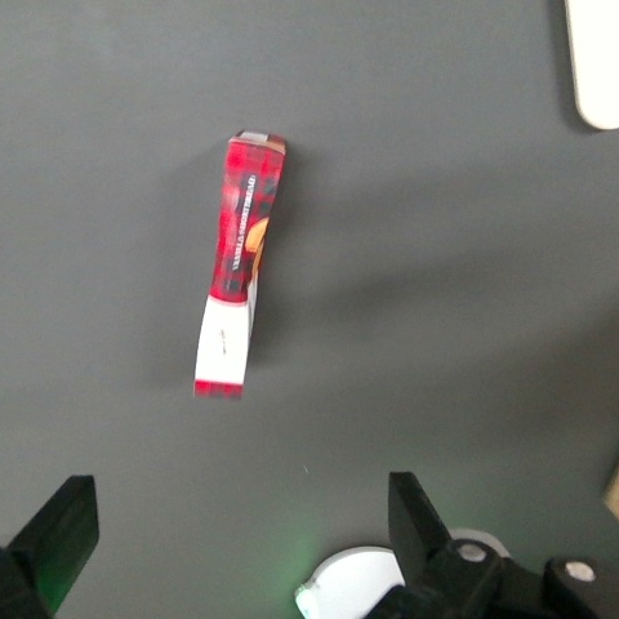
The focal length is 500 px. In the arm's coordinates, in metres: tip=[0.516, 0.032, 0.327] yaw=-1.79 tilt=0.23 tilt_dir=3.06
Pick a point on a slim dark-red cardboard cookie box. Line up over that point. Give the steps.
Slim dark-red cardboard cookie box: pixel (234, 277)
Going straight down, the gripper lands at: (247, 267)
Gap right in the picture ≈ -0.011 m
Gap up in the picture ≈ -0.007 m
Picture right, in the arm's axes = (cos(yaw), sin(yaw)) = (cos(-1.79), sin(-1.79)) = (-0.217, -0.976)
Picture up, in the arm's axes = (-sin(yaw), cos(yaw)) = (0.976, -0.217)
Move = gap right × picture right + gap up × picture up = -0.011 × (-0.217, -0.976) + (-0.007) × (0.976, -0.217) = (-0.004, 0.012) m
Target = tip + move = (0.516, 0.032) + (-0.004, 0.012) = (0.512, 0.044) m
Length of the move = √((-0.004)² + 0.012²) = 0.013 m
Lined up already (within 0.02 m)? 0.013 < 0.02, so yes
